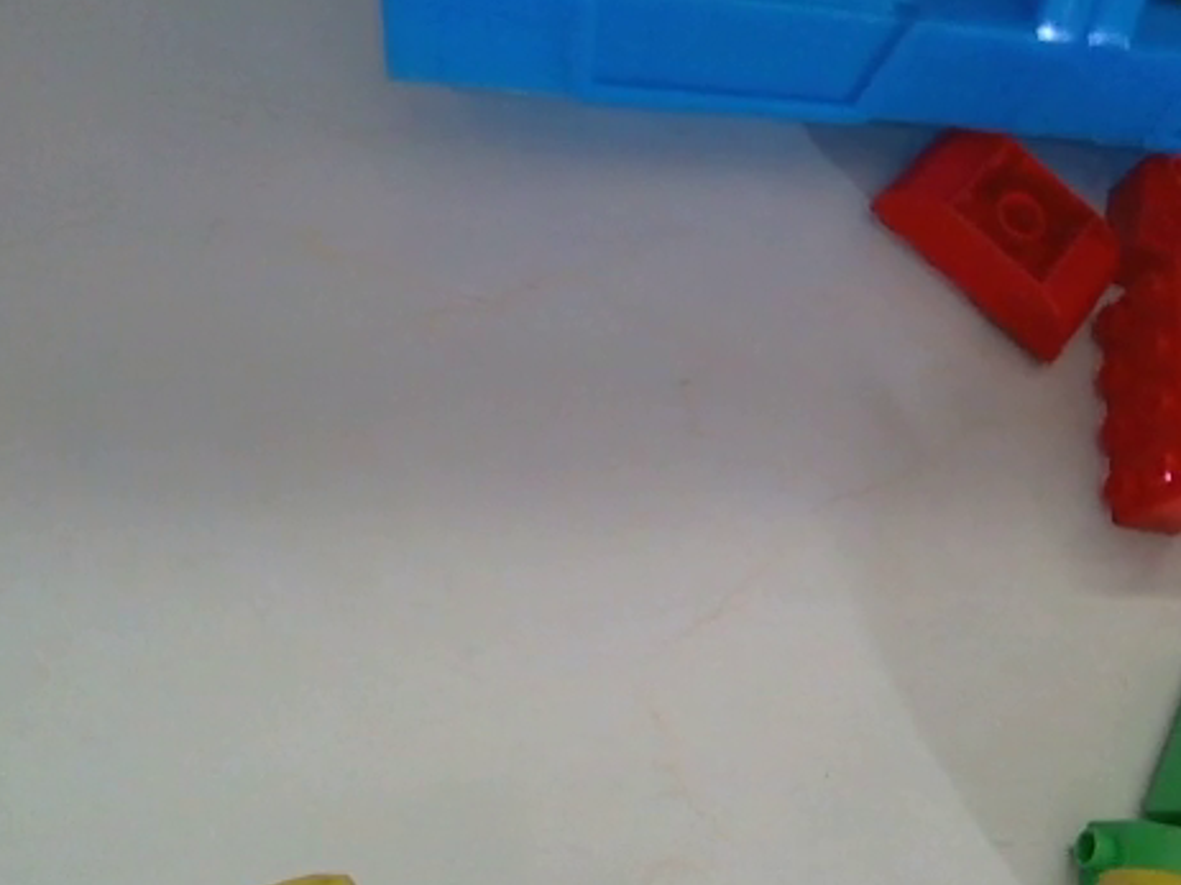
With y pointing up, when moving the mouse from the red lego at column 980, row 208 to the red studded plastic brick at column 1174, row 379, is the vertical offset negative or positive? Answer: negative
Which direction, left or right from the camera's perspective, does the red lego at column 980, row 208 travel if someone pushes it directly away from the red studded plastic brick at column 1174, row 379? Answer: left
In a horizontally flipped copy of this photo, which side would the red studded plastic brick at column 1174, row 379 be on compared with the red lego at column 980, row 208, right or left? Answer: left
